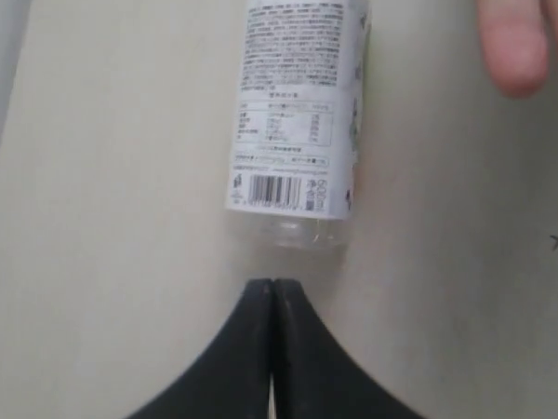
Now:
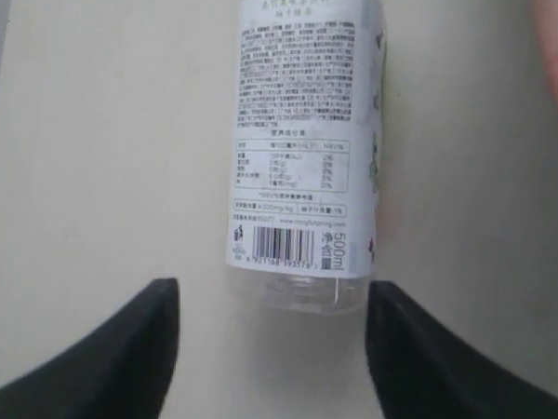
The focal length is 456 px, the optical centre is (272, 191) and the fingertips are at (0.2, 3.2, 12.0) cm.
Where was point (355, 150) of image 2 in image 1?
[338, 111]
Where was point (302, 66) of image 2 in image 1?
[298, 39]
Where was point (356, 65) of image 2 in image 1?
[343, 40]
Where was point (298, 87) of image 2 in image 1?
[293, 57]
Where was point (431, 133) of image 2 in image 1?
[406, 106]
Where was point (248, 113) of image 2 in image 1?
[251, 78]
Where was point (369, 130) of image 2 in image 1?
[351, 96]
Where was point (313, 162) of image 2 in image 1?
[303, 120]
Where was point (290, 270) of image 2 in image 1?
[279, 211]
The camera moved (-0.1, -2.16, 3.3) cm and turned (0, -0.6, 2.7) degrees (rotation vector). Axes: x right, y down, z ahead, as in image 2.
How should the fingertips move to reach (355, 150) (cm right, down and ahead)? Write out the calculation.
Match in image 1: (338, 111)
Lens distortion: small
With the camera's turn undone = (338, 111) rotated by (0, 0.6, -2.7) degrees = (339, 108)
Shift in y = 108 - 150 = -42 px
Pixels from centre = 108 - 191 = -83 px
Depth = (focal length * move down - pixels from centre * move ahead) / shift = (456 * (-2.16) - (-83) * 3.3) / (-42) = (-984.96 - (-273.9)) / (-42) = -711.06 / (-42) = 16.9 cm
Right of the camera = (x - centre x) * depth / focal length = (355 - 272) * 16.9 / 456 = 3.1 cm
Down from the camera = (y - centre y) * depth / focal length = (150 - 191) * 16.9 / 456 = -1.5 cm
From the fingertips = (right, down, depth) - fingertips = (3.1, -1.5, 16.9) - (0.2, 3.2, 12.0) = (2.9, -4.7, 4.9) cm
Between the fingers? no
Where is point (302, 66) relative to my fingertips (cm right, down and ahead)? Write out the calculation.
Match in image 1: (298, 39)
Lens distortion: small
With the camera's turn undone = (298, 39) rotated by (0, 0.6, -2.7) degrees = (296, 38)
Shift in y = 38 - 66 = -28 px
Pixels from centre = 38 - 191 = -153 px
Depth = (focal length * move down - pixels from centre * move ahead) / shift = (456 * (-2.16) - (-153) * 3.3) / (-28) = (-984.96 - (-504.9)) / (-28) = -480.06 / (-28) = 17.1 cm
Right of the camera = (x - centre x) * depth / focal length = (302 - 272) * 17.1 / 456 = 1.1 cm
Down from the camera = (y - centre y) * depth / focal length = (66 - 191) * 17.1 / 456 = -4.7 cm
From the fingertips = (right, down, depth) - fingertips = (1.1, -4.7, 17.1) - (0.2, 3.2, 12.0) = (0.9, -7.9, 5.1) cm
Between the fingers? no
